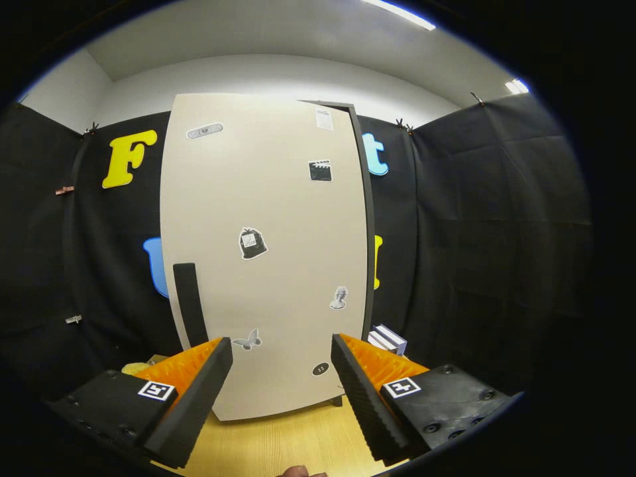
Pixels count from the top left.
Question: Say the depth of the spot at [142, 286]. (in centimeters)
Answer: Depth: 73.5 centimeters.

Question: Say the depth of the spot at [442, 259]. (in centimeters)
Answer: Depth: 110.1 centimeters.

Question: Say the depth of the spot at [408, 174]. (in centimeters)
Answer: Depth: 126.2 centimeters.

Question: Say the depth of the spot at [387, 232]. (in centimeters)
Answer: Depth: 123.2 centimeters.

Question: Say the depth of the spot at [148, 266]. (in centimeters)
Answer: Depth: 75.4 centimeters.

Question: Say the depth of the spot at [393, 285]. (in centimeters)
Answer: Depth: 125.7 centimeters.

